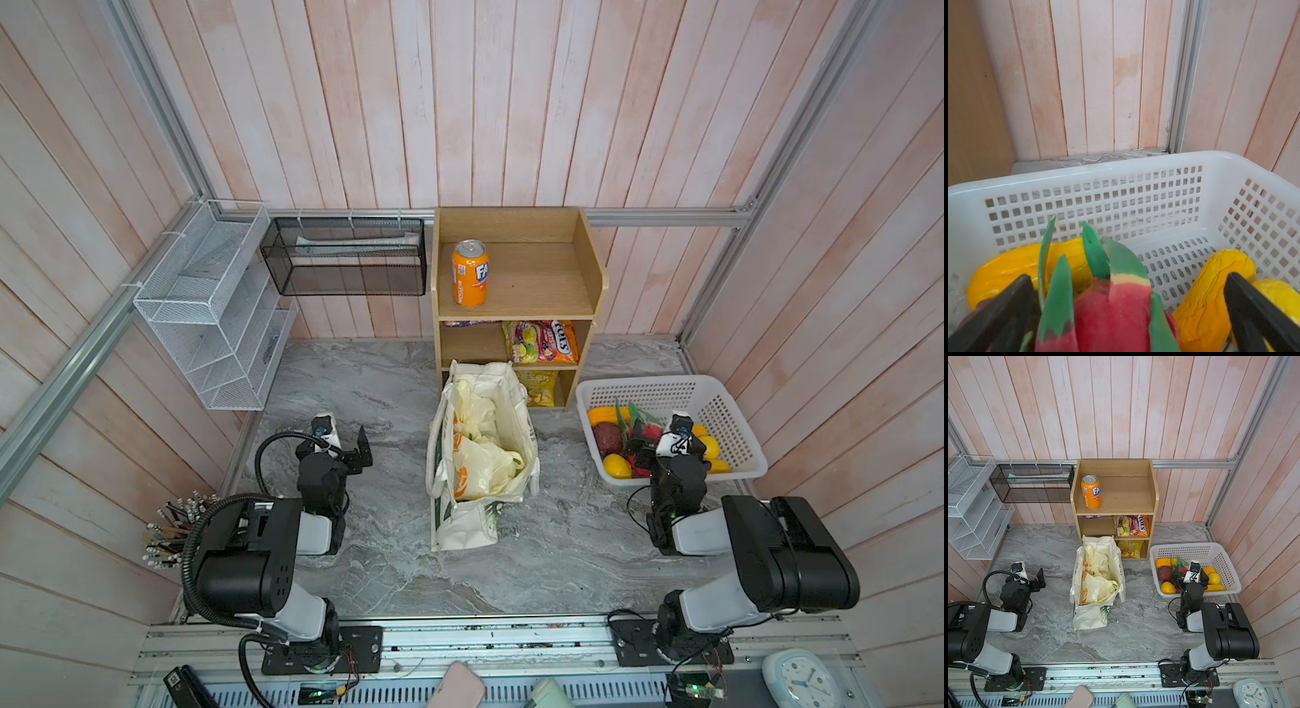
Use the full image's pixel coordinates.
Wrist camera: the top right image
Is the white perforated basket @ x=1091, y=175 positioned to the left or right of the gripper in this frame? Left
Distance the end effector must still advance to draw level with the white perforated basket @ x=1091, y=175? 12.6 centimetres
